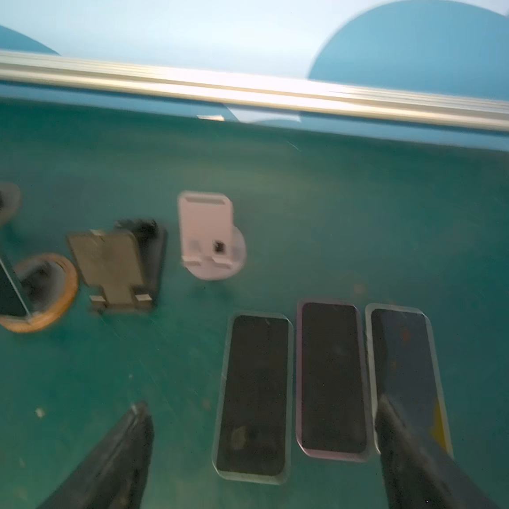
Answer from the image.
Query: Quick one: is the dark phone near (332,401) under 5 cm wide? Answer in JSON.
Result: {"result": false}
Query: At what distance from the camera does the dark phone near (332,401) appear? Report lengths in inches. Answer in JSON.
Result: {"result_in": 12.3}
